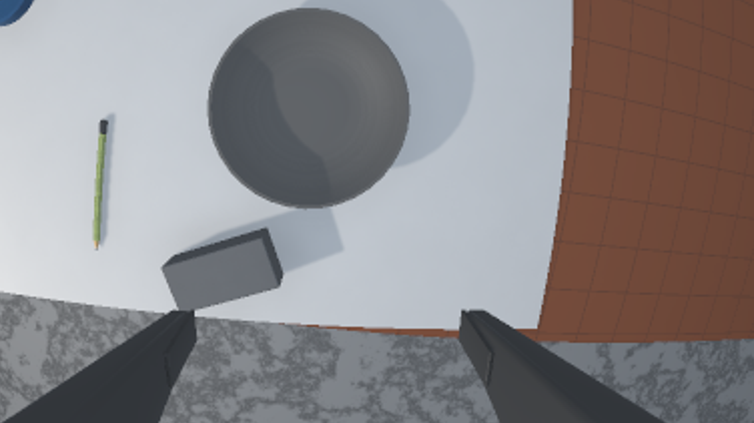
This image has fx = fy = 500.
can u tell if the pencil is left or right of gripper
A. left
B. right
A.
Sighting down the gripper, is the bowl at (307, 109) within 3 cm of that line?
A. Yes
B. No
B.
How far vertically does the pencil sit from the gripper's forward line, in the gripper's own frame?
0.1 cm up.
How far must I translate sideways so my jaws align with point (91, 197)?
A. 23.6 cm left
B. 23.6 cm right
A.
